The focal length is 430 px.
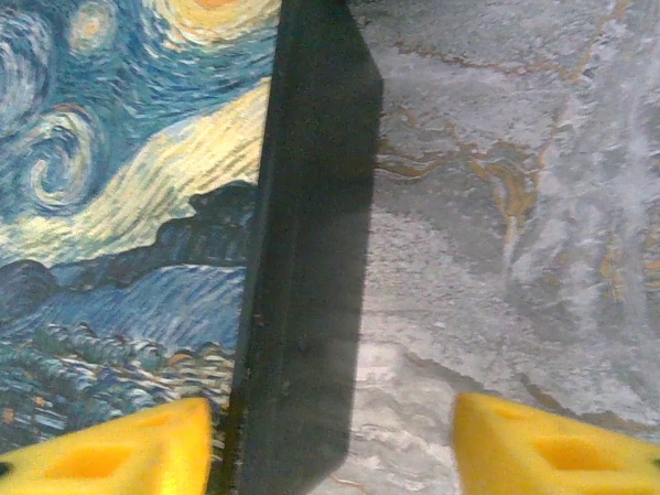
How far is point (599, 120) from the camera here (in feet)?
0.502

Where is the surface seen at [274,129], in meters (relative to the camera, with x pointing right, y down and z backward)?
(-0.013, -0.027, -0.099)

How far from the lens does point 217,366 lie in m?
0.093

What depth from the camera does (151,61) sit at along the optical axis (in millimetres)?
119

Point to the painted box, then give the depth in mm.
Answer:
(107, 210), 116 mm

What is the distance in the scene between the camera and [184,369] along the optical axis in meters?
0.097

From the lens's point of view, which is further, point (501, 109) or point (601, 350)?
point (501, 109)

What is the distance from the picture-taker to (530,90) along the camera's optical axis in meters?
0.164

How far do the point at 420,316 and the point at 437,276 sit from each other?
0.67 inches

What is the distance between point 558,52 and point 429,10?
5.6 cm

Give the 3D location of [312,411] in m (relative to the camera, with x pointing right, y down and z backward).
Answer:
(-0.005, 0.047, -0.122)

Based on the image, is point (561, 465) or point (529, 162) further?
point (529, 162)

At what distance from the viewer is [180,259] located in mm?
103

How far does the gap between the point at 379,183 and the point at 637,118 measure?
93mm

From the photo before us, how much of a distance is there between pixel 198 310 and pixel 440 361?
98 mm

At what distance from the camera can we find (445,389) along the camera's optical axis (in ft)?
0.515

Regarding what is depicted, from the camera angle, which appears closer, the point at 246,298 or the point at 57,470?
the point at 57,470

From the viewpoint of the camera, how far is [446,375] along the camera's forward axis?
15.8cm
